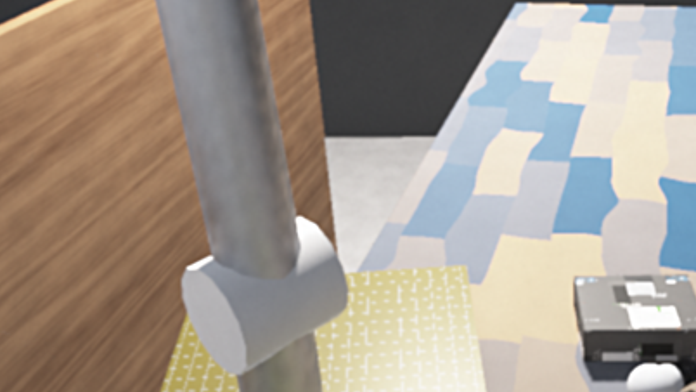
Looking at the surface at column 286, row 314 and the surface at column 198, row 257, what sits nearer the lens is the surface at column 286, row 314.
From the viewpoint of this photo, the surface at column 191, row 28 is 14.1 inches away.
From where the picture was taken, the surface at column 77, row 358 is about 38.8 inches away.
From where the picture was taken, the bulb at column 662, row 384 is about 21.3 inches away.
